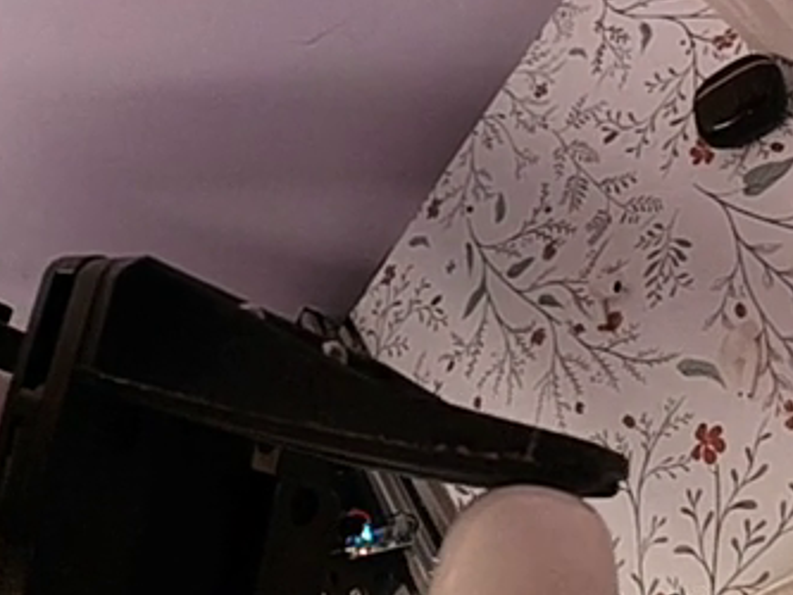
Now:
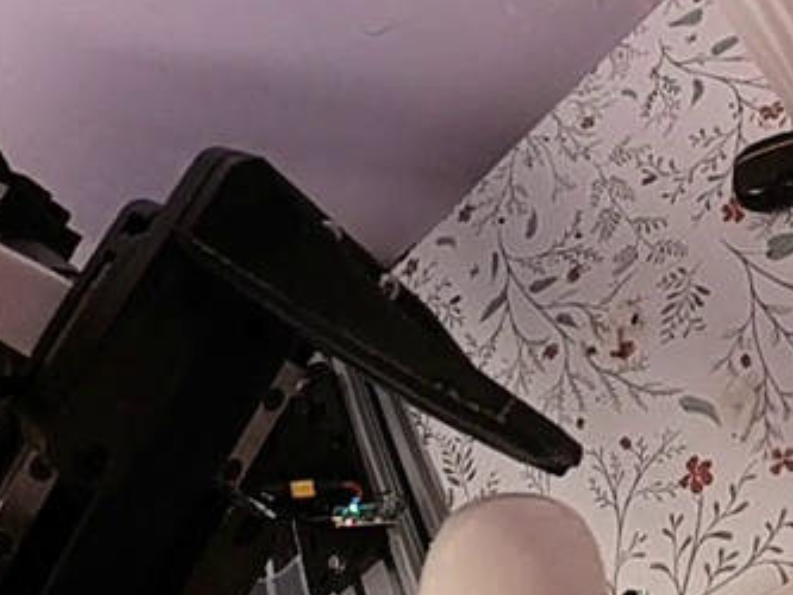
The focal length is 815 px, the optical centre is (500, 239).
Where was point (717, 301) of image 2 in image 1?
[700, 251]
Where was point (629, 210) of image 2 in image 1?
[595, 173]
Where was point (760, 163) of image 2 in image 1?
[720, 95]
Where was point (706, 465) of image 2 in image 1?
[716, 431]
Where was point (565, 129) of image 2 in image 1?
[519, 102]
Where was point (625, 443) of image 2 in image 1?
[628, 422]
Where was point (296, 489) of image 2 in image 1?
hidden
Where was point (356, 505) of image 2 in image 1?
[368, 532]
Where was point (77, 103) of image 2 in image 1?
[21, 172]
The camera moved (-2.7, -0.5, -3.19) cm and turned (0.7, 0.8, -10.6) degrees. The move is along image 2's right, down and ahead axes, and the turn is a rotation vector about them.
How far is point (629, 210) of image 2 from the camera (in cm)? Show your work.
Match in image 1: (595, 173)
Lens distortion: small
Without the rotation = (595, 173) rotated by (-0.7, -0.8, 10.6) degrees = (593, 201)
Disparity in x = 593 - 629 = -36 px
Pixels from centre = 593 - 500 = 93 px
Depth = (focal length * move right - pixels from centre * move ahead) / disparity = (815 * (-2.7) - 93 * (-3.19)) / (-36) = (-2200.5 - (-296.67)) / (-36) = -1903.83 / (-36) = 52.9 cm
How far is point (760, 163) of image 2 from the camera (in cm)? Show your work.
Match in image 1: (720, 95)
Lens distortion: too large to triangulate
Estimated depth: about 44.1 cm
